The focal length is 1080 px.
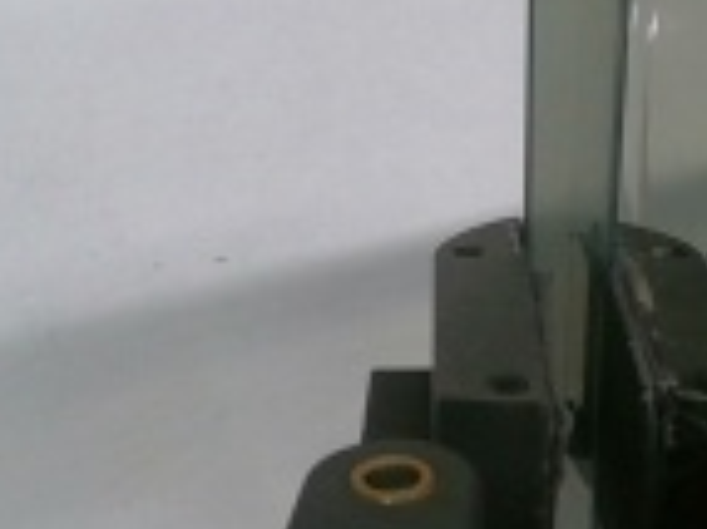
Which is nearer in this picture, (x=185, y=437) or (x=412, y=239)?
(x=185, y=437)

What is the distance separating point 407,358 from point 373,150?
0.135 feet

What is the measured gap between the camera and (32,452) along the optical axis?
0.461ft

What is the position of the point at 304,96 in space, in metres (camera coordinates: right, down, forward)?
(-0.008, -0.029, 0.190)

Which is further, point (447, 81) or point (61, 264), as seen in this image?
point (447, 81)

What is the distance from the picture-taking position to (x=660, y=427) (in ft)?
0.256

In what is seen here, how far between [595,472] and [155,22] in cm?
12.5

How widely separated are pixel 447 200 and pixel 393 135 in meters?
0.016

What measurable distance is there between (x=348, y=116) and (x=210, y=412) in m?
0.064

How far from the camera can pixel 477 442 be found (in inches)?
3.15

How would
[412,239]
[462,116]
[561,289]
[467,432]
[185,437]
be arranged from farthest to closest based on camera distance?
1. [462,116]
2. [412,239]
3. [185,437]
4. [561,289]
5. [467,432]

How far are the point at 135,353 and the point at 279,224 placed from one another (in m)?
0.033

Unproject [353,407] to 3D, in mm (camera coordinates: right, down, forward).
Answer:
(0, 21, 158)

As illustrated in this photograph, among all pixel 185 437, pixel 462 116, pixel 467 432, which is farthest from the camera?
pixel 462 116

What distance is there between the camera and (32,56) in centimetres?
17.6

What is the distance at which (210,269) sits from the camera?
0.164m

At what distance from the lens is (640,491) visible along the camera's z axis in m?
0.081

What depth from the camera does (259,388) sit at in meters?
0.156

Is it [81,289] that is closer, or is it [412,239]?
[81,289]

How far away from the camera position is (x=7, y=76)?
0.173 meters

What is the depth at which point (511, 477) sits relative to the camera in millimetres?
79

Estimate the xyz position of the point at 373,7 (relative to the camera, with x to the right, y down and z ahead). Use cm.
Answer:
(0.4, -4.9, 20.9)
